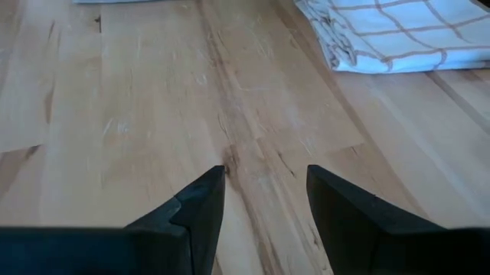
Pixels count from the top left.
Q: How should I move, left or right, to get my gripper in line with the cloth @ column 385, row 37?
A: The cloth @ column 385, row 37? right.
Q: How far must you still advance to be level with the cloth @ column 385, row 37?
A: Estimated 22.5 centimeters.
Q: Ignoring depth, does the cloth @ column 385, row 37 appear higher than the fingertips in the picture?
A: Yes.
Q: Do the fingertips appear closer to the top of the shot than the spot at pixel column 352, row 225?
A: Yes.
